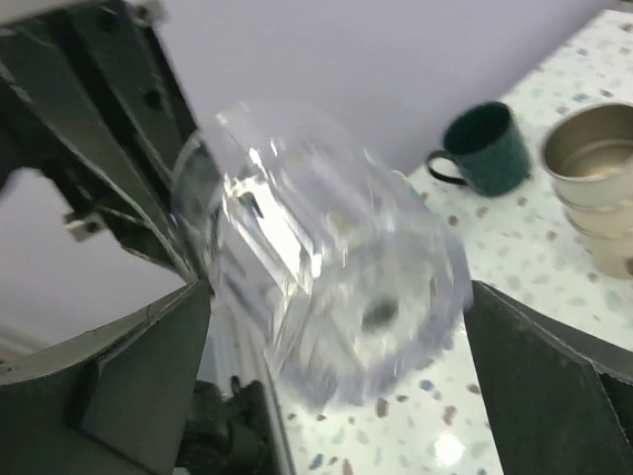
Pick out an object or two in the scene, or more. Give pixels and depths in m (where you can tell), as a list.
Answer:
- dark teal mug [484,149]
- tumbler [330,255]: 0.113 m

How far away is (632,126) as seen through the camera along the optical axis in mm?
321

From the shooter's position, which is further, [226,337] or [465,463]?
[226,337]

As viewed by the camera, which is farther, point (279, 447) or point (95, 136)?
point (279, 447)

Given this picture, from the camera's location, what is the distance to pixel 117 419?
0.294 ft

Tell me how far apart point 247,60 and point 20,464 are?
0.563 metres

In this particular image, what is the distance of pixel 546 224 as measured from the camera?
0.478 meters

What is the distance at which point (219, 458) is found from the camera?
1.526 feet

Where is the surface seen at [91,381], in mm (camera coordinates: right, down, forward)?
(-41, 26, 81)

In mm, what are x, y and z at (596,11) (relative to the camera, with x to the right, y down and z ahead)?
(431, -348, 645)

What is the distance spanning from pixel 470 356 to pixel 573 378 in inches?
15.83

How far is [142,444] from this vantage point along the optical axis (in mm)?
101

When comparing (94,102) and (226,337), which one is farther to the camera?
(226,337)

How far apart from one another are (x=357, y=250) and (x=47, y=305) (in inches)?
28.17

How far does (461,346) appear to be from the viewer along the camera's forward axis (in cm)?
46.2

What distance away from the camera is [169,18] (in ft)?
1.694

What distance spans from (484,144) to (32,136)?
1.682ft

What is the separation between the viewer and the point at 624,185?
29.8 cm
